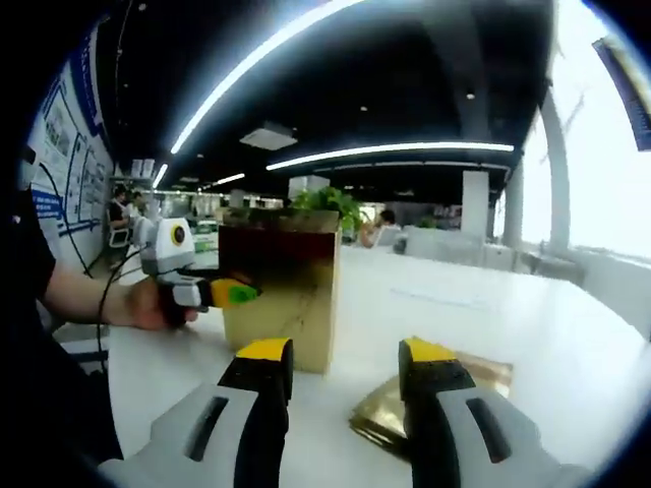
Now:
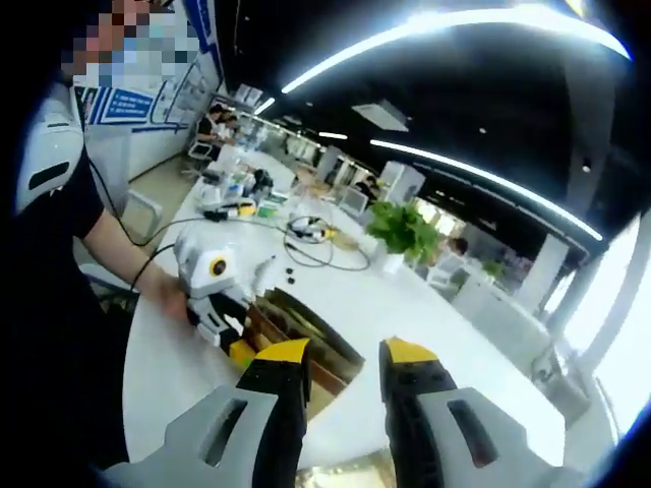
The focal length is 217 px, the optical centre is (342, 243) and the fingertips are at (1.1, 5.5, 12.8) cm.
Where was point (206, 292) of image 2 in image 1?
[173, 265]
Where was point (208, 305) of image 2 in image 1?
[177, 275]
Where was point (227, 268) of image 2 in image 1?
[186, 238]
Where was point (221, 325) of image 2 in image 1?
[195, 279]
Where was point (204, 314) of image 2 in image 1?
[177, 280]
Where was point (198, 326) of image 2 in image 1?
[174, 290]
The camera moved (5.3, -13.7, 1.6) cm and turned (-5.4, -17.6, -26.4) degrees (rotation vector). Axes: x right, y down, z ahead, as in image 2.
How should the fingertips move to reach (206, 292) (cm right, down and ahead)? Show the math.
Match in image 1: (173, 265)
Lens distortion: too large to triangulate
Depth ~ 23.6 cm
Right of the camera ~ -17.7 cm
Down from the camera ~ 6.3 cm
Offset = (right, down, depth) - fingertips = (-17.7, 6.3, 23.6) - (1.1, 5.5, 12.8) = (-18.8, 0.8, 10.8) cm
Between the fingers? no
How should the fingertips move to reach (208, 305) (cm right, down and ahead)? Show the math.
Match in image 1: (177, 275)
Lens distortion: too large to triangulate
Depth ~ 23.1 cm
Right of the camera ~ -17.4 cm
Down from the camera ~ 8.0 cm
Offset = (right, down, depth) - fingertips = (-17.4, 8.0, 23.1) - (1.1, 5.5, 12.8) = (-18.5, 2.5, 10.3) cm
Between the fingers? no
